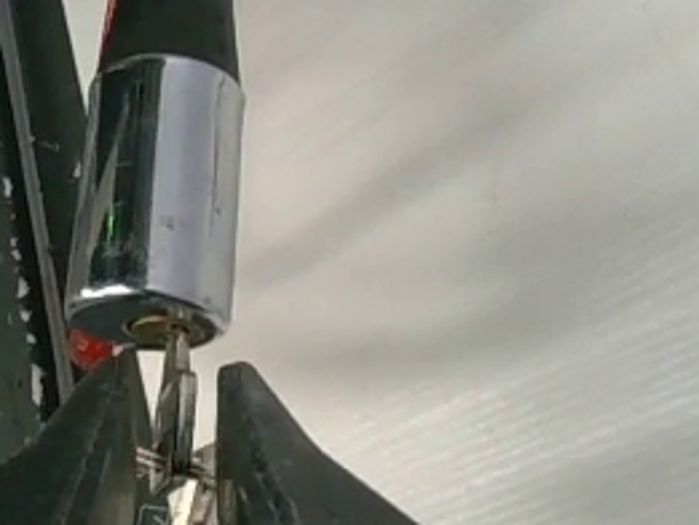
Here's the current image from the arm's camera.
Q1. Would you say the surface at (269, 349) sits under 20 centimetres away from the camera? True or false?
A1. false

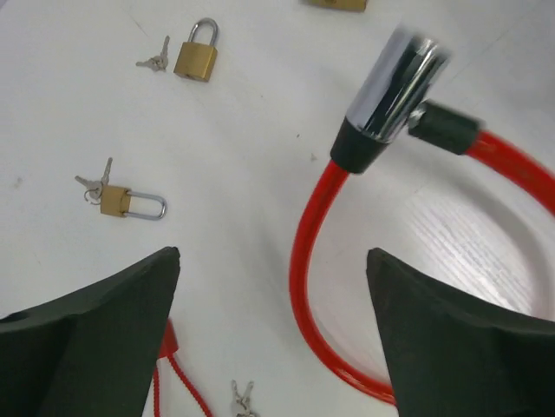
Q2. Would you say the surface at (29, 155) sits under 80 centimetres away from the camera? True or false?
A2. true

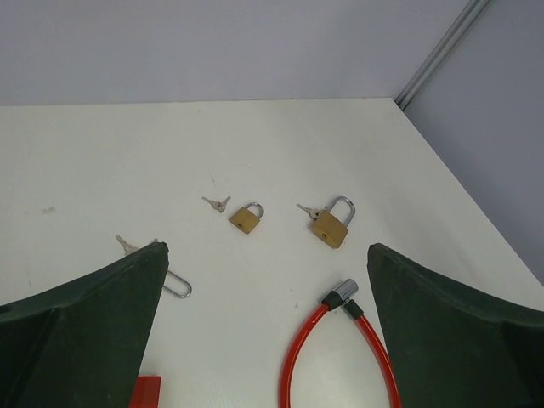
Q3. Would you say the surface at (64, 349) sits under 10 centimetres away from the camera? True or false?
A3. true

